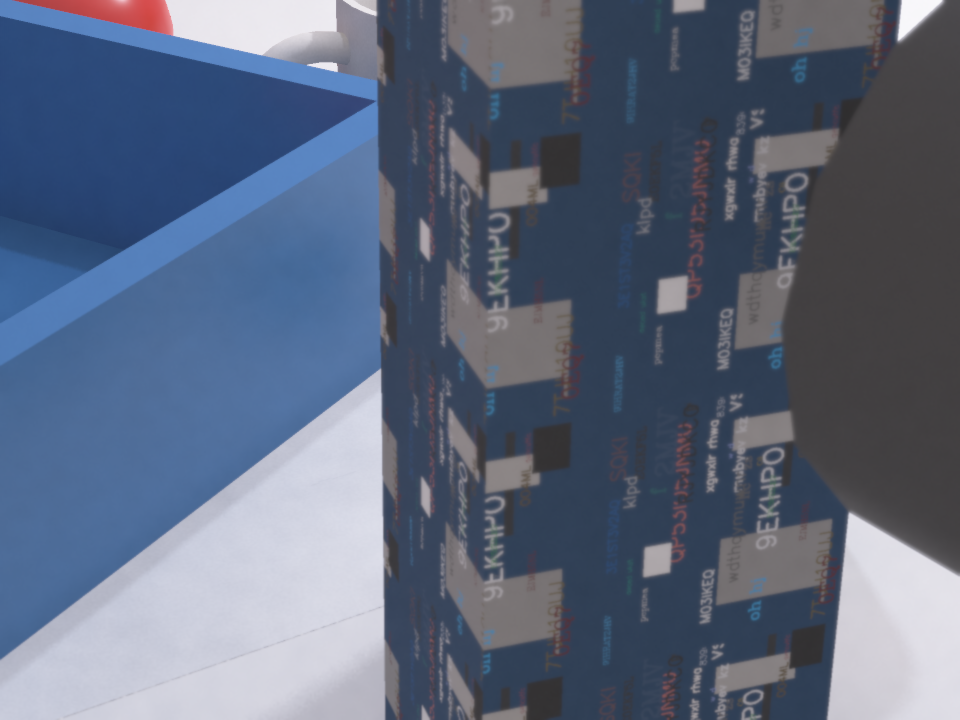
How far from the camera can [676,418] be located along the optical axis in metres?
0.413

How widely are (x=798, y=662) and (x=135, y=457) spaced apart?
190mm

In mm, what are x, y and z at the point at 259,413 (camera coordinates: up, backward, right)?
(-15, -607, -60)

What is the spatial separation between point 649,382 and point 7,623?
198 mm

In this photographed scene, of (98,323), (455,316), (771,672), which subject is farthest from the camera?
(98,323)

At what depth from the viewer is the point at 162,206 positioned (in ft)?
2.327

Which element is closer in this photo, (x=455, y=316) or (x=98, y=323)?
(x=455, y=316)

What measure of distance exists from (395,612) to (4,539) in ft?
0.330

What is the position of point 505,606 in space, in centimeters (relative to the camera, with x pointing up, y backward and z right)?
(-4.7, -41.9, 0.5)

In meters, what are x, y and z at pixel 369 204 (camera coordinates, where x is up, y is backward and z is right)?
(0.044, -0.632, -0.031)

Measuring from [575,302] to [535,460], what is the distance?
3.2cm

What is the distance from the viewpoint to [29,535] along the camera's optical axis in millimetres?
528

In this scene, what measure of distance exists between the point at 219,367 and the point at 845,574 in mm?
171

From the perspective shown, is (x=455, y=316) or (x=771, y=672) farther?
(x=771, y=672)

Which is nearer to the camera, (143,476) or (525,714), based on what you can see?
(525,714)

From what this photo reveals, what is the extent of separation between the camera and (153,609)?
0.550m

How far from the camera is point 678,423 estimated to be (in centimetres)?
41.3

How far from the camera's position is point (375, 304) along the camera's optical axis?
2.130 feet

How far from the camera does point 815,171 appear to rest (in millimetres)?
398

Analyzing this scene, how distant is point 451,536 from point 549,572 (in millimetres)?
23

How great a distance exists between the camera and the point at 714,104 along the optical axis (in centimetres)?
38.5

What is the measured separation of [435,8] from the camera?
1.285ft

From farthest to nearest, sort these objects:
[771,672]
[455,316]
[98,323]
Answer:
1. [98,323]
2. [771,672]
3. [455,316]
